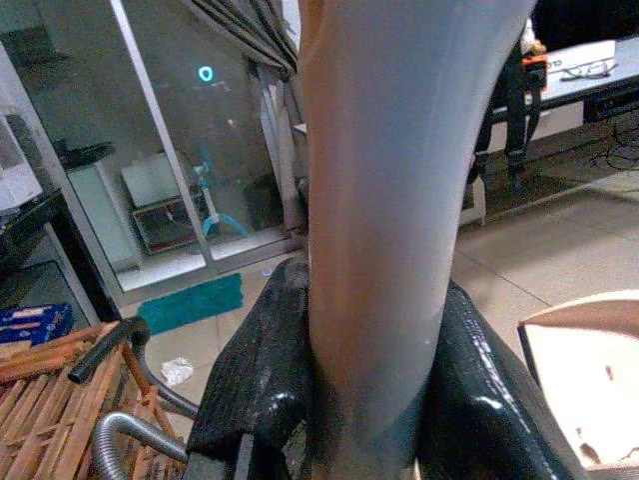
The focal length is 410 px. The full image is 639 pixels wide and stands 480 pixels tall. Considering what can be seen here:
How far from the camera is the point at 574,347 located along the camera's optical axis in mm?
609

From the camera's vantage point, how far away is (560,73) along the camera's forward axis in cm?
115.5

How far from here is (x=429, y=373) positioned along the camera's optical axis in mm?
63

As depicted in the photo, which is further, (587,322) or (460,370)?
(587,322)

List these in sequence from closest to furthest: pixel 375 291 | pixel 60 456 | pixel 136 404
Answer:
pixel 375 291 < pixel 60 456 < pixel 136 404

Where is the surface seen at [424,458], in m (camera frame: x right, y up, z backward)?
(0.017, -0.036, -0.067)

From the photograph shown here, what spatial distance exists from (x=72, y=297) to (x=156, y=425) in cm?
71.6

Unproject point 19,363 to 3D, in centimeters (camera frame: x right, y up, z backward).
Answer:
(-56.7, -23.3, -75.7)

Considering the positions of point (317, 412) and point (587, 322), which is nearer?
point (317, 412)

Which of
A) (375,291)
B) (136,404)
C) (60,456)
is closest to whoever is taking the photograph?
(375,291)

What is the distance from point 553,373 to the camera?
23.41 inches

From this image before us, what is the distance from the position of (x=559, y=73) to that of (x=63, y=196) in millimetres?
1556

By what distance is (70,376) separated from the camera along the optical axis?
678 mm

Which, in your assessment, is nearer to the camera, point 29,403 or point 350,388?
point 350,388

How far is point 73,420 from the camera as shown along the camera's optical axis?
2.036ft

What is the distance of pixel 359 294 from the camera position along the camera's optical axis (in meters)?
0.056

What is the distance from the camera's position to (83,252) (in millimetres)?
1345

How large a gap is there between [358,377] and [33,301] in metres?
1.379

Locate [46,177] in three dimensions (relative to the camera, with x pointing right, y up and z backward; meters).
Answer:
(-0.861, 0.193, -1.262)

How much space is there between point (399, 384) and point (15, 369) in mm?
923

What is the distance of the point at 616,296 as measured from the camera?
1.898 ft

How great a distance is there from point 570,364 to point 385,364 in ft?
2.185

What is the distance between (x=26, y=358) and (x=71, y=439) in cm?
27.9
